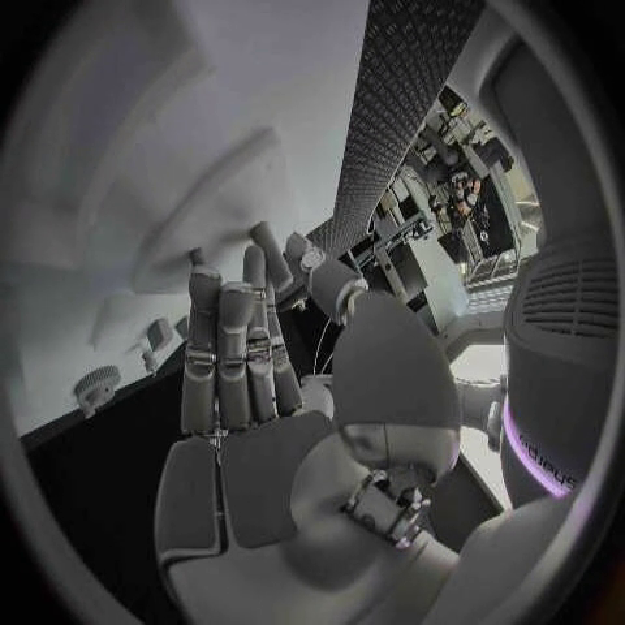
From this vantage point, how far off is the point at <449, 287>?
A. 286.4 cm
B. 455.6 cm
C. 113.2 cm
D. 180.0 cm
A
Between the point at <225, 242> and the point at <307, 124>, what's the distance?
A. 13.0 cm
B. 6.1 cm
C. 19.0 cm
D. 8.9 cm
D
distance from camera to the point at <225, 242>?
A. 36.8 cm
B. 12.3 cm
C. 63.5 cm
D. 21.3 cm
B
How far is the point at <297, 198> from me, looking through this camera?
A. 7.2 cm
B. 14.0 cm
B
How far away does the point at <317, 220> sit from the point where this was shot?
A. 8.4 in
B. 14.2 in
A
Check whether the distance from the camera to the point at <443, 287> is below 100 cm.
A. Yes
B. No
B
